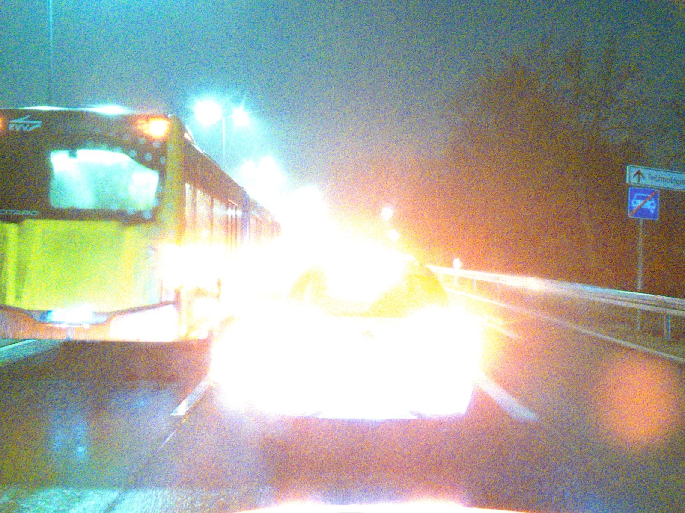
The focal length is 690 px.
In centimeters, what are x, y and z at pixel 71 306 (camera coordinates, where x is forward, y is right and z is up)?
(803, -314, -56)

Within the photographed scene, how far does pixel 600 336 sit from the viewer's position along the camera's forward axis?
13217mm

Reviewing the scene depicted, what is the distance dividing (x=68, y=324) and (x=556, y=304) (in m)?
15.8

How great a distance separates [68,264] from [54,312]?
21.7 inches

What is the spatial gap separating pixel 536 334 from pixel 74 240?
28.9 feet

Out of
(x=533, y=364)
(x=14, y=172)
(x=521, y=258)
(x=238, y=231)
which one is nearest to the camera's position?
(x=14, y=172)

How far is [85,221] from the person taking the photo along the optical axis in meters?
8.04

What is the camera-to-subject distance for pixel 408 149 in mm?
5072

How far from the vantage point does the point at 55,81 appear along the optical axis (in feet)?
55.2

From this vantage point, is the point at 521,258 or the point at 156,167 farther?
the point at 521,258

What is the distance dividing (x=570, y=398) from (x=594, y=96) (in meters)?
22.3

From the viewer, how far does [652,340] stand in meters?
11.9

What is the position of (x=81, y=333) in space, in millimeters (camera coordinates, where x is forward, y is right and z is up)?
(8041, -3030, -848)

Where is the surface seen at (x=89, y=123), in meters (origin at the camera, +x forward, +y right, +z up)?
(8.08, -2.95, 1.48)

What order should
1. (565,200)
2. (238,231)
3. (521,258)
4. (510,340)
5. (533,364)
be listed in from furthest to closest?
(521,258) → (565,200) → (238,231) → (510,340) → (533,364)

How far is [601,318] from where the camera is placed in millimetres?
16117

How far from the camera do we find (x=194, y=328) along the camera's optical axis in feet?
29.5

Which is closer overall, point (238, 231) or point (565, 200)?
point (238, 231)

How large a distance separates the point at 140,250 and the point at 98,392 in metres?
1.59

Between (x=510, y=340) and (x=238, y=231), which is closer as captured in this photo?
(x=510, y=340)

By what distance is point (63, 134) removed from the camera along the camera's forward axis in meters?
8.05

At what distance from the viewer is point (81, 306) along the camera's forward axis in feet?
26.4

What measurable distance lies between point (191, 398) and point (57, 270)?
2287 millimetres
